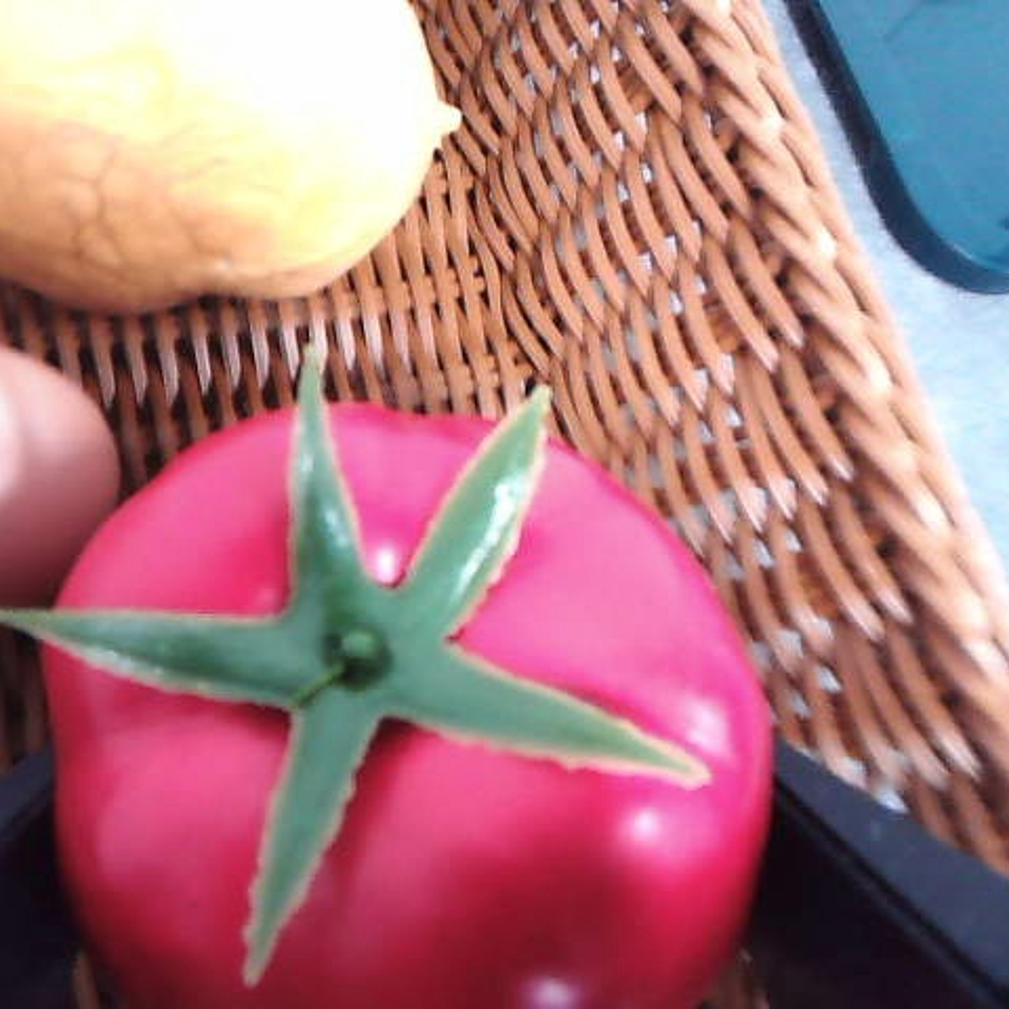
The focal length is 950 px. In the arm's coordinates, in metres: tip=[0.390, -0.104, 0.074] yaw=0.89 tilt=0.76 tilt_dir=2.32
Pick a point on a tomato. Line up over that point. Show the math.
Tomato: pixel (568, 841)
Going straight down, the gripper lands at: (422, 734)
Gap right in the picture: about 0.006 m
Gap up in the picture: about -0.016 m
Picture right, in the arm's axes = (cos(yaw), sin(yaw)) = (cos(0.89), sin(0.89)) = (0.629, 0.777)
Picture up, in the arm's axes = (-sin(yaw), cos(yaw)) = (-0.777, 0.629)
Move = gap right * picture right + gap up * picture up = 0.006 * (0.629, 0.777) + (-0.016) * (-0.777, 0.629) = (0.016, -0.005) m
New position = tip + move = (0.390, -0.104) + (0.016, -0.005) = (0.406, -0.109) m
Length of the move = sqrt(0.016^2 + (-0.005)^2) = 0.017 m
Lined up before moving (within 0.02 m)? 0.017 < 0.02, so yes
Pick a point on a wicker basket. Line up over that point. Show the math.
Wicker basket: pixel (738, 316)
Going straight down, the gripper lands at: (422, 734)
Gap right in the picture: about 0.047 m
Gap up in the picture: about 0.060 m
Picture right, in the arm's axes = (cos(yaw), sin(yaw)) = (cos(0.89), sin(0.89)) = (0.629, 0.777)
Picture up, in the arm's axes = (-sin(yaw), cos(yaw)) = (-0.777, 0.629)
Move = gap right * picture right + gap up * picture up = 0.047 * (0.629, 0.777) + 0.060 * (-0.777, 0.629) = (-0.017, 0.074) m
New position = tip + move = (0.390, -0.104) + (-0.017, 0.074) = (0.373, -0.030) m
Length of the move = sqrt((-0.017)^2 + 0.074^2) = 0.076 m
Lined up before moving (within 0.02 m)? 0.076 >= 0.02, so no
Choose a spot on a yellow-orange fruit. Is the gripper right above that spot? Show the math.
Yellow-orange fruit: pixel (106, 129)
Going straight down, the gripper lands at: (422, 734)
Gap right in the picture: about -0.044 m
Gap up in the picture: about 0.071 m
Picture right, in the arm's axes = (cos(yaw), sin(yaw)) = (cos(0.89), sin(0.89)) = (0.629, 0.777)
Picture up, in the arm's axes = (-sin(yaw), cos(yaw)) = (-0.777, 0.629)
Move = gap right * picture right + gap up * picture up = -0.044 * (0.629, 0.777) + 0.071 * (-0.777, 0.629) = (-0.083, 0.010) m
New position = tip + move = (0.390, -0.104) + (-0.083, 0.010) = (0.307, -0.094) m
Length of the move = sqrt((-0.083)^2 + 0.010^2) = 0.084 m
Lined up (within 0.02 m)? 0.084 >= 0.02, so no
